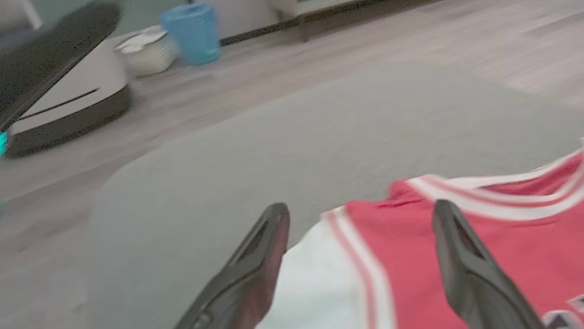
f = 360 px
point column 186, row 53 z-depth ... 197.4 centimetres
camera depth of point column 158, row 165 ... 45.5 centimetres
far object point column 312, row 242 vs point column 461, row 134 ... point column 461, row 134
point column 439, row 104 distance from lens ... 39.3 centimetres
point column 565, row 31 depth from viewpoint ... 139.2 centimetres
point column 565, row 31 distance from point column 461, row 134 ... 157.2 centimetres
depth reading for point column 25, row 283 ... 99.5 centimetres
distance between point column 186, row 53 and point column 158, row 165 ... 166.2 centimetres
